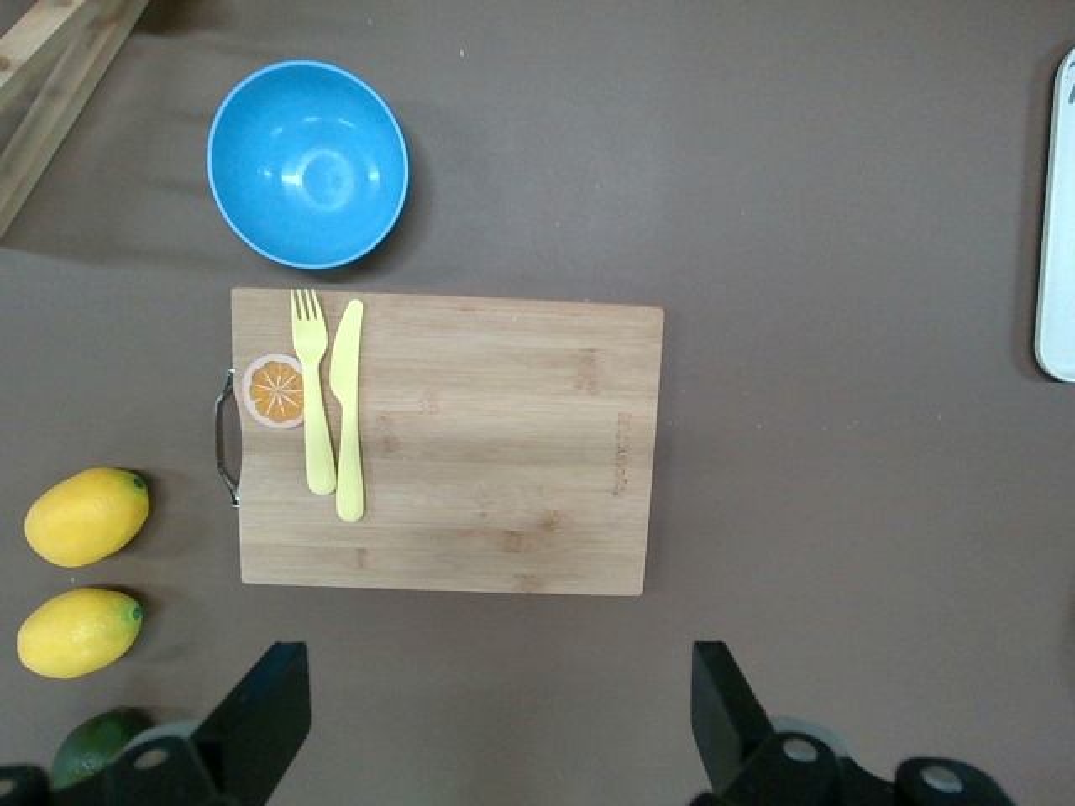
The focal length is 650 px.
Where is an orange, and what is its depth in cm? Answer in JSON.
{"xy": [274, 376], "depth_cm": 49.3}
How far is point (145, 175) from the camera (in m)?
0.481
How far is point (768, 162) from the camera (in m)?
0.498
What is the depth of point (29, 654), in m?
0.475
